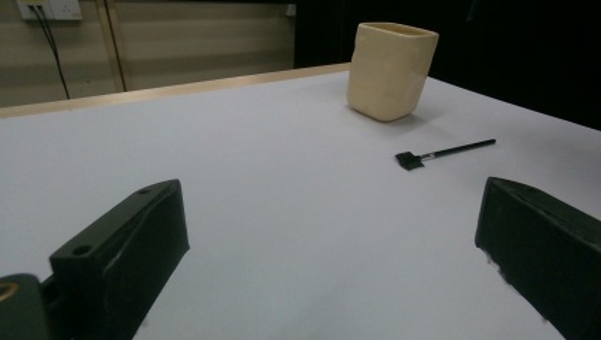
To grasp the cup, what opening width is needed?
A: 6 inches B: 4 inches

B

